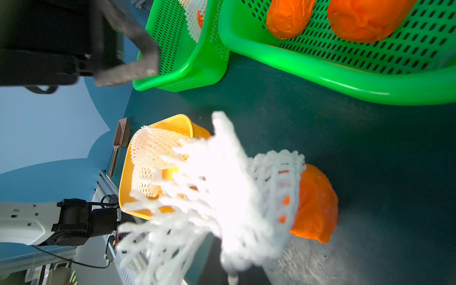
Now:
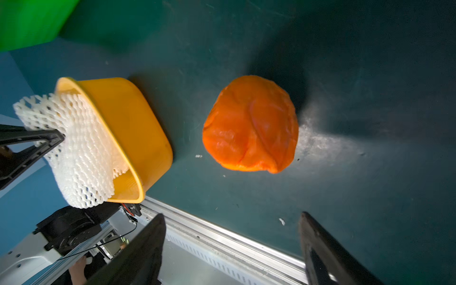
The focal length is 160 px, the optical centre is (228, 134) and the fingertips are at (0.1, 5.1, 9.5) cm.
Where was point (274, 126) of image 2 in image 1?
[327, 198]
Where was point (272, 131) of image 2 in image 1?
[326, 200]
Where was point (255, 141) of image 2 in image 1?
[315, 200]
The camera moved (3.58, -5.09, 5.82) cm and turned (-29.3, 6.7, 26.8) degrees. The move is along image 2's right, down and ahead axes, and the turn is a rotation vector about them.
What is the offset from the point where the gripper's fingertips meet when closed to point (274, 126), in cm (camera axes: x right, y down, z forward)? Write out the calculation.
Same point in image 1: (327, 198)
Lens distortion: small, but non-square pixels can throw off triangulation
Depth: about 9.2 cm
Right of the camera = (x - centre x) * depth / focal length = (274 - 228) * 9.2 / 160 = 2.6 cm
Down from the camera = (y - centre y) * depth / focal length = (126 - 134) * 9.2 / 160 = -0.5 cm
Offset = (right, down, depth) - fingertips = (2.6, -0.5, 9.2) - (0.1, 5.1, 9.5) = (2.5, -5.6, -0.3) cm
Would the fingertips close on that exact spot? no
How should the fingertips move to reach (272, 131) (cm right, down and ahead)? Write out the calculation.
Same point in image 1: (326, 200)
Lens distortion: small, but non-square pixels can throw off triangulation
Depth: about 9.2 cm
Right of the camera = (x - centre x) * depth / focal length = (272 - 228) * 9.2 / 160 = 2.5 cm
Down from the camera = (y - centre y) * depth / focal length = (131 - 134) * 9.2 / 160 = -0.2 cm
Offset = (right, down, depth) - fingertips = (2.5, -0.2, 9.2) - (0.1, 5.1, 9.5) = (2.4, -5.3, -0.3) cm
Would the fingertips close on that exact spot? no
